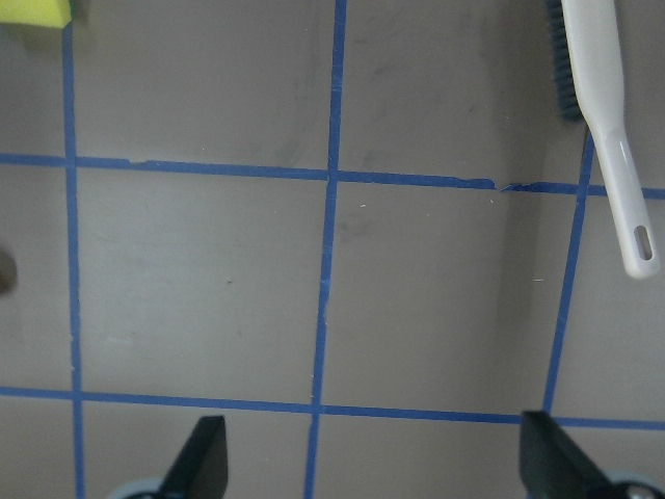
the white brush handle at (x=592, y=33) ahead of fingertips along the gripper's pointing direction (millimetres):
196
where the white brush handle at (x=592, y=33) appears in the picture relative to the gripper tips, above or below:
above
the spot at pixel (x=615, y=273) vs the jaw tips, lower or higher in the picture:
higher
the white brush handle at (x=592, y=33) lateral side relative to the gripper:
right
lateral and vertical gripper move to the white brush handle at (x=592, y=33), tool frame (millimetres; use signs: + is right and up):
[166, 190]
